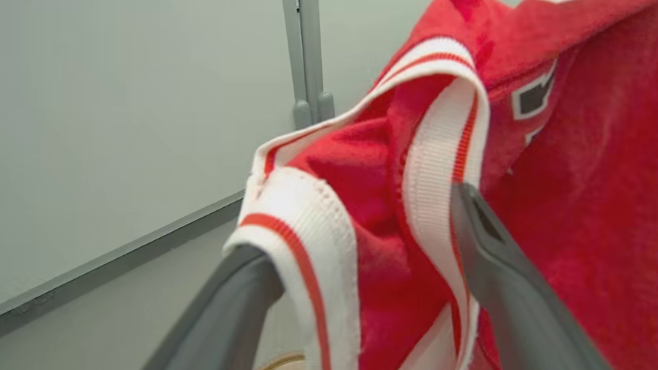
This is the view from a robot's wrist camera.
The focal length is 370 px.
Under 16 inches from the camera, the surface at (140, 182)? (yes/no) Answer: No
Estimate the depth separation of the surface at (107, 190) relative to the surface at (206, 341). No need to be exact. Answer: Roughly 23 inches
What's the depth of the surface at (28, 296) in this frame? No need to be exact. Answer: Roughly 26 inches
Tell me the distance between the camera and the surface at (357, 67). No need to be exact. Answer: Roughly 34 inches
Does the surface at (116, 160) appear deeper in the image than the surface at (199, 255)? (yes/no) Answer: No
